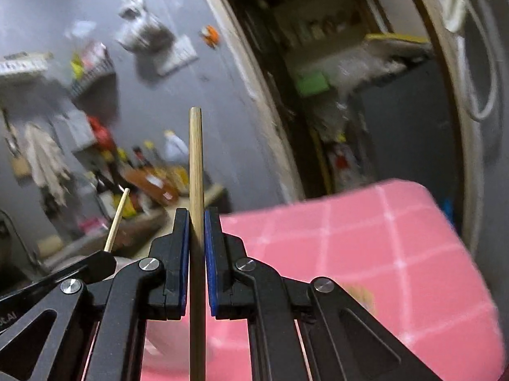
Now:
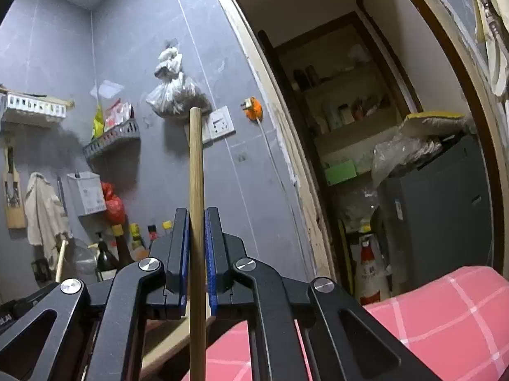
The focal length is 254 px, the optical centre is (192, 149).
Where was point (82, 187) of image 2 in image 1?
[71, 125]
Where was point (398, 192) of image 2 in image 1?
[361, 106]
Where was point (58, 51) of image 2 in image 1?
[28, 10]
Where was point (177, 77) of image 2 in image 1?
[140, 15]
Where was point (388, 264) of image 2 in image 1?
[362, 172]
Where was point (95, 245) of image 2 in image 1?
[91, 173]
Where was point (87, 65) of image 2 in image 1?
[58, 15]
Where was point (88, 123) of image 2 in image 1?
[67, 67]
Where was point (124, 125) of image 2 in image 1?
[99, 64]
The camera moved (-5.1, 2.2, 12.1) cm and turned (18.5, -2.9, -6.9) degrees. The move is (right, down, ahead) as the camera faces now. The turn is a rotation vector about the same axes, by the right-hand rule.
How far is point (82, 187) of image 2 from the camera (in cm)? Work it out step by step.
Match in image 1: (71, 125)
Lens distortion: too large to triangulate
Depth: about 88.2 cm
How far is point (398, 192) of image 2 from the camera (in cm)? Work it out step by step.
Match in image 1: (361, 106)
Lens distortion: too large to triangulate
Depth: about 79.9 cm
